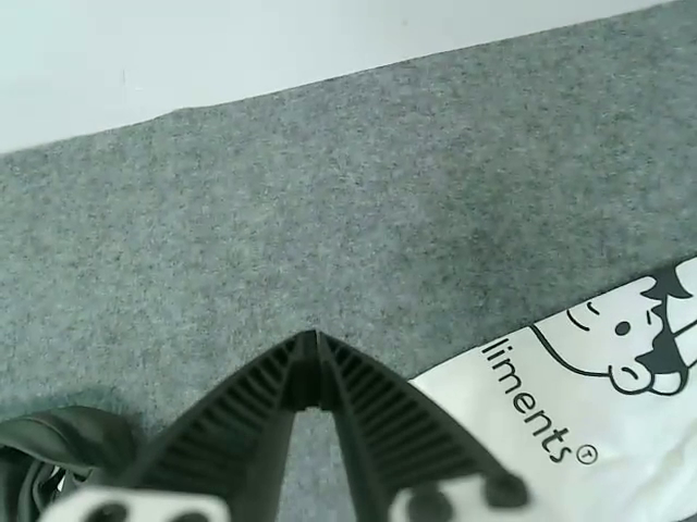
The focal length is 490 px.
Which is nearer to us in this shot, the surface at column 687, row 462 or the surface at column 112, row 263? the surface at column 687, row 462
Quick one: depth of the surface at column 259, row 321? 35.9 centimeters
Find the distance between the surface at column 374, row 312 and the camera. 35.0 centimeters
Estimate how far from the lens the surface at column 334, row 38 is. 39.1 centimeters
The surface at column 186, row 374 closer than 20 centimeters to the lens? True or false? false
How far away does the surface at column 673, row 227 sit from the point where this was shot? 34.1 centimeters
